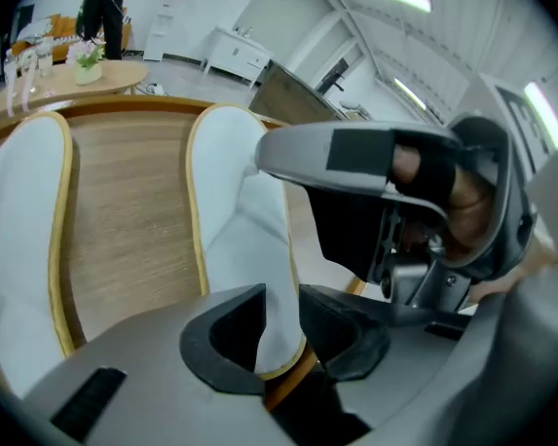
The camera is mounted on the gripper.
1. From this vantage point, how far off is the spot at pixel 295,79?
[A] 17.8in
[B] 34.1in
[A] 17.8in
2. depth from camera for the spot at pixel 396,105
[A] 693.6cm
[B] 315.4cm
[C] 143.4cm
[B] 315.4cm
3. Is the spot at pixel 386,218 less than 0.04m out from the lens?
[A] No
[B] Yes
[A] No
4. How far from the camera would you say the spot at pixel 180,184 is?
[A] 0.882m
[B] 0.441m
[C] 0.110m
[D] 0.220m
[C] 0.110m
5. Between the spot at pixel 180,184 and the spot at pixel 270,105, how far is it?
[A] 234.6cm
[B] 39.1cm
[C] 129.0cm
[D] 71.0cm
[D] 71.0cm
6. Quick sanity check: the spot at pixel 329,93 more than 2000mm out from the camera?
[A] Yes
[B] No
[A] Yes
